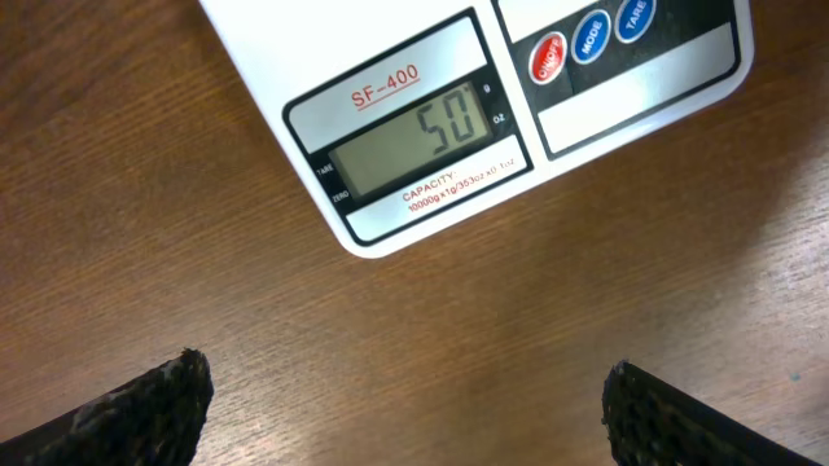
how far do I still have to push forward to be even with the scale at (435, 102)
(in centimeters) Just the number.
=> 7.1
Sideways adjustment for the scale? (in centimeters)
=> 0.7 to the right
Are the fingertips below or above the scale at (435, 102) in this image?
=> below
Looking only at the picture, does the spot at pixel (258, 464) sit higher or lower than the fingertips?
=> lower
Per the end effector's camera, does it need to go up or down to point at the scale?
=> up
